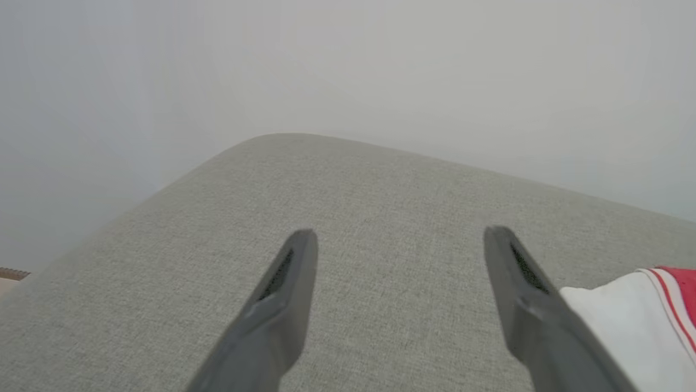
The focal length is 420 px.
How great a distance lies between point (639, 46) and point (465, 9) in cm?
21.8

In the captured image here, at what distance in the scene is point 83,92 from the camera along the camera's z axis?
2.152 ft

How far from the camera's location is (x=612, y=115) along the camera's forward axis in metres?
0.51

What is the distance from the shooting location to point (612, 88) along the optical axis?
49.0 cm

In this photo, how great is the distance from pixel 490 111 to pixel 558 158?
0.12m

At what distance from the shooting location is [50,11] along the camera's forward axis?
1.873ft

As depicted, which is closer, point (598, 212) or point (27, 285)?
point (27, 285)

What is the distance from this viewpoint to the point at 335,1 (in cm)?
54.2

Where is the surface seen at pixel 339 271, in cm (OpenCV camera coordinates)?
(-0.6, 5.2, 29.5)

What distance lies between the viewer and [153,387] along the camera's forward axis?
0.24 meters

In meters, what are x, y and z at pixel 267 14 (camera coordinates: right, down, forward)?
(-0.110, -0.251, 0.583)

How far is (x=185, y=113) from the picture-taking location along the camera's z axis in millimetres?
722

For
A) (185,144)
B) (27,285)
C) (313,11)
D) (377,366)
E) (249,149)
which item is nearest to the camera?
(377,366)

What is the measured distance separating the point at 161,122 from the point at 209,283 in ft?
1.77

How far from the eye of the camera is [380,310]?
0.870ft

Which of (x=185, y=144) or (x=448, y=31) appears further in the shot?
(x=185, y=144)

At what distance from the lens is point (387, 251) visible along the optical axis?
1.019 feet

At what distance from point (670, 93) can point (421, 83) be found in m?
0.32

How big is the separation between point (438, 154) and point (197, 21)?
39.7cm

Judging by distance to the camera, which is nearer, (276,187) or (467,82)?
(276,187)

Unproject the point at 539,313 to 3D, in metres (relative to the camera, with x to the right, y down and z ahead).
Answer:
(0.033, 0.020, 0.070)

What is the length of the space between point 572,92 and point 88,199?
2.495 ft

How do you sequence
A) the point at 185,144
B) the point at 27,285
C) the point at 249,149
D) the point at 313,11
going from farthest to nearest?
the point at 185,144 → the point at 313,11 → the point at 249,149 → the point at 27,285
